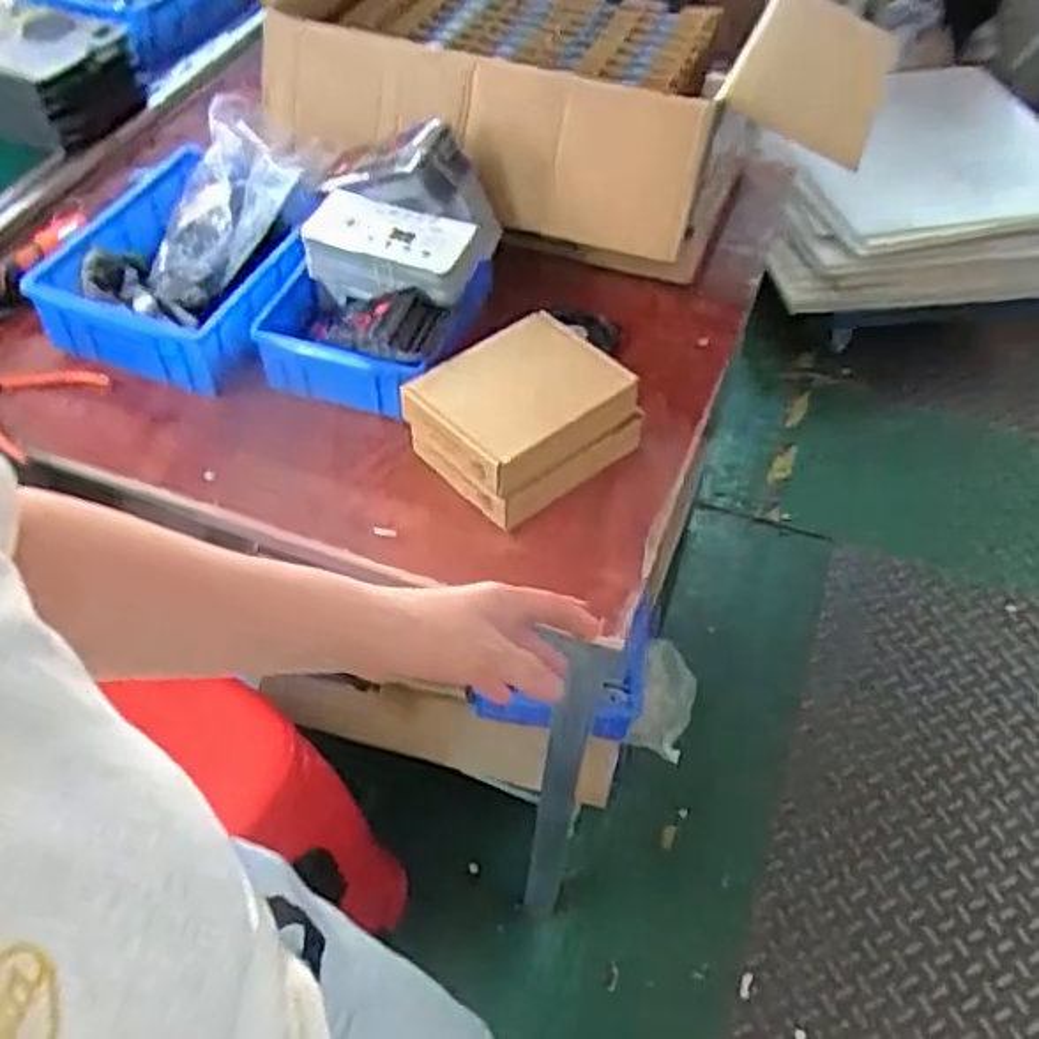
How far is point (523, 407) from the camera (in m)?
0.864
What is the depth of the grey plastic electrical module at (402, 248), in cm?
95.3
